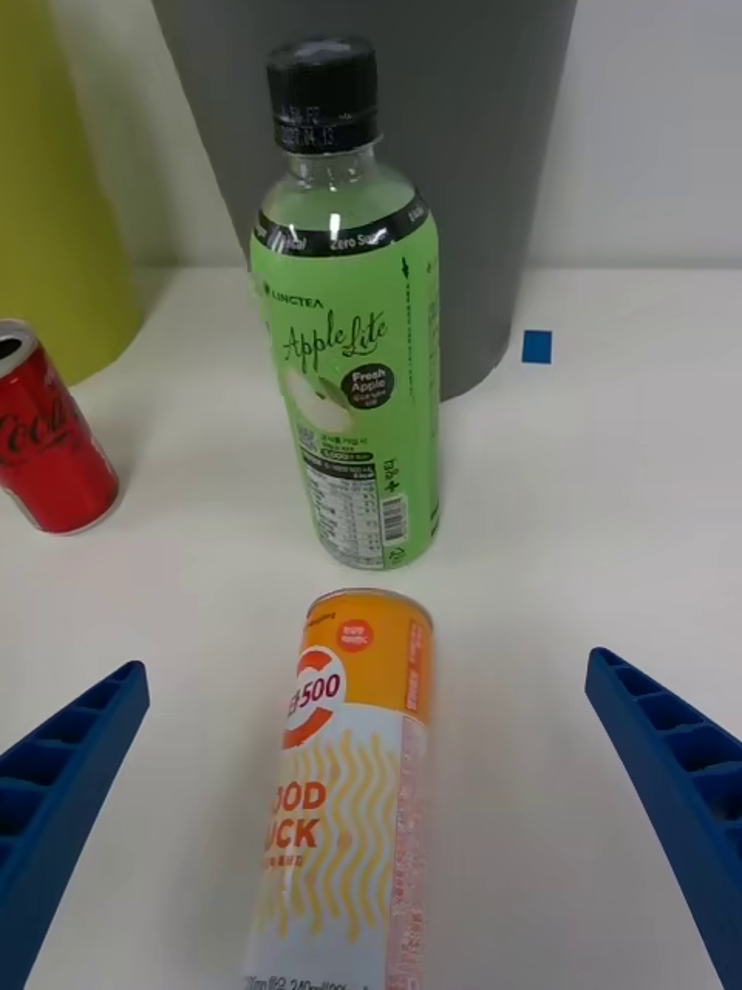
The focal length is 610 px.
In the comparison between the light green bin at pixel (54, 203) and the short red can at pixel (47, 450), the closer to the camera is the short red can.
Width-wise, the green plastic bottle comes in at 6.0 cm.
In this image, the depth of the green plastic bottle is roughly 18.5 cm.
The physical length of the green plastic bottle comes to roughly 20.5 cm.
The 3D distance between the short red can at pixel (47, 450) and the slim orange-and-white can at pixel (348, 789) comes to 21.3 cm.
